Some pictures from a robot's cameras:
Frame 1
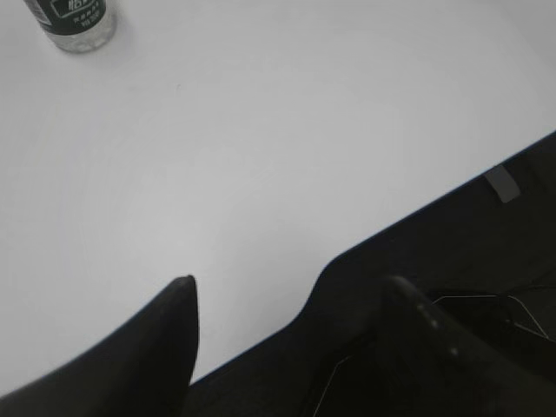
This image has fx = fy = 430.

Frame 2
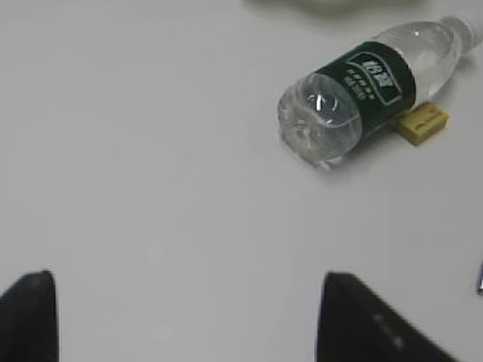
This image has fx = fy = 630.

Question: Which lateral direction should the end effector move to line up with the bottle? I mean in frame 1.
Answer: Left

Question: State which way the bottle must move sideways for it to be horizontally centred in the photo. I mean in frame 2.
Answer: Left

